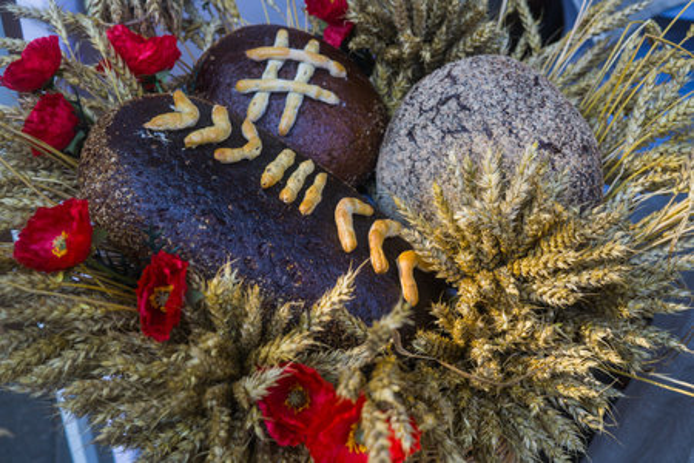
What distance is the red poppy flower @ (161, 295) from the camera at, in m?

0.642

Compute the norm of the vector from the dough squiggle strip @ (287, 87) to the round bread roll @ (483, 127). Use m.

0.230

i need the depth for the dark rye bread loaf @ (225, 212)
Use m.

0.702

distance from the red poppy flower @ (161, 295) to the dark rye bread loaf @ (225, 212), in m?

0.108

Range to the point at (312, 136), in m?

0.838

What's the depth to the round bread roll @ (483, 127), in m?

0.765

